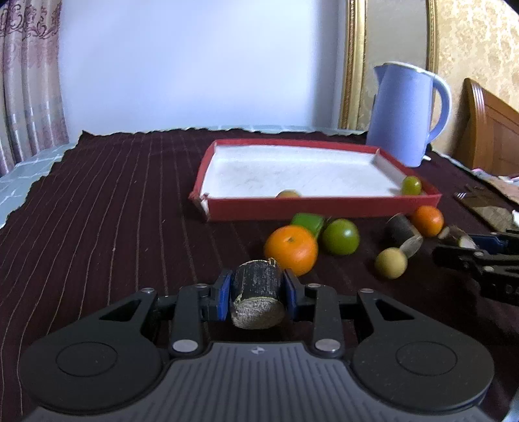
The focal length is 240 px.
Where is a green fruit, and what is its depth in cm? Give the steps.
Pixel: (341, 239)
Edges: (340, 218), (340, 254)
Size in pixels = 254 - 218 = 36 px
Actual size: about 3.3 cm
Distance from the camera = focal length * actual size / size in pixels = 240 * 3.3 / 36 = 22.0 cm
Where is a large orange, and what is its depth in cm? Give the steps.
Pixel: (291, 245)
Edges: (272, 233), (314, 262)
Size in pixels = sqrt((314 - 272)^2 + (262 - 233)^2) = 51 px
Actual size: about 4.1 cm
Distance from the camera = focal length * actual size / size in pixels = 240 * 4.1 / 51 = 19.3 cm
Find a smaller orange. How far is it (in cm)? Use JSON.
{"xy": [428, 218], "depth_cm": 23.6}
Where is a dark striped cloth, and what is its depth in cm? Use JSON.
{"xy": [110, 226], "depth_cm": 23.8}
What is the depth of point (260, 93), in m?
0.834
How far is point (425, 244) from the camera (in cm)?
23.2
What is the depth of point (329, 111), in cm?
86.7
